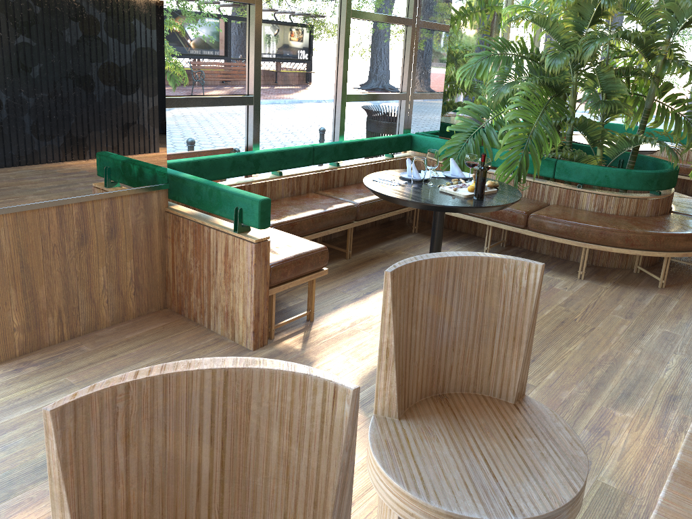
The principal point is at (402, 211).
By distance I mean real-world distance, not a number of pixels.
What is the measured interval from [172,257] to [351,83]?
241 cm

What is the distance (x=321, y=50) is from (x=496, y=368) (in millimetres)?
3778

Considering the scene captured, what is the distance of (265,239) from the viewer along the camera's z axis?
3147 mm

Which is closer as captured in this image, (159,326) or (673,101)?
(159,326)

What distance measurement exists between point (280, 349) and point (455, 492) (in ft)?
7.01

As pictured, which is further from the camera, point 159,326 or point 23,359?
point 159,326

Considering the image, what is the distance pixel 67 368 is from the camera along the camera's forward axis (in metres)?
2.95

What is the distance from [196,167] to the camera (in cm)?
391

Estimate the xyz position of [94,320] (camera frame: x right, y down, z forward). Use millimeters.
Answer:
(-1699, 602, 3309)

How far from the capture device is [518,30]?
25.3 ft

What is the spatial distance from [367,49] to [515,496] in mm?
4579

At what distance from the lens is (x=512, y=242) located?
5.45 m

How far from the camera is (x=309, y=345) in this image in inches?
132

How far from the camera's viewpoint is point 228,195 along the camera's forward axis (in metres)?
3.20

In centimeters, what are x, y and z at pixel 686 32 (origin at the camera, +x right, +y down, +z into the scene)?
(389, -246, 825)

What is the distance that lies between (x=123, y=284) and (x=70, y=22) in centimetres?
142

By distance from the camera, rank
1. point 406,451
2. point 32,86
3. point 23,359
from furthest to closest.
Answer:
point 23,359 → point 32,86 → point 406,451

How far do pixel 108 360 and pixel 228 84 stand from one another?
6.71 ft

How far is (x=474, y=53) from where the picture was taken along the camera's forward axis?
5573mm

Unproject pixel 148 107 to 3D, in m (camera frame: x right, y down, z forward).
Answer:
(-1.40, -0.57, 3.29)

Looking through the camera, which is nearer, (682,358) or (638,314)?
(682,358)

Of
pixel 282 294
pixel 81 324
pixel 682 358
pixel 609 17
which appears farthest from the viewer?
pixel 609 17

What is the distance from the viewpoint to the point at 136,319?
349 cm
